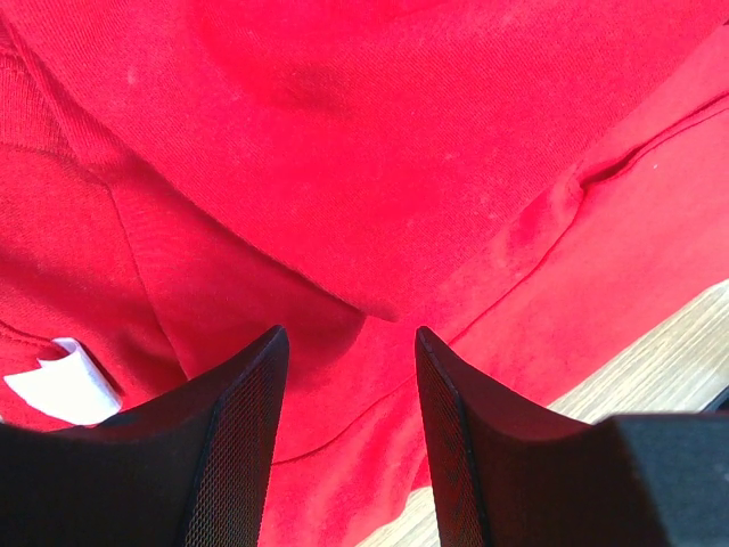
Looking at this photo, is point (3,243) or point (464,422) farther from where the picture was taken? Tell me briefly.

Ranking point (3,243) and point (464,422) by depth, the farther comes out as point (3,243).

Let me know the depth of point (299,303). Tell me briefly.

Point (299,303) has a depth from the camera of 15.4 cm.

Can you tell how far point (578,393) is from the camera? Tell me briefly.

The camera sees point (578,393) at a depth of 26.5 cm.

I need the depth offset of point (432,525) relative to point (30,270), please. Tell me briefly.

Along the optical axis, point (432,525) is offset behind point (30,270) by 12.9 cm.

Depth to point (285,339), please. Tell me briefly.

Point (285,339) has a depth from the camera of 14.1 cm.

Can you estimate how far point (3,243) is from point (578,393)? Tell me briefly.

The straight-line distance between point (578,393) and point (3,243) is 27.7 cm.

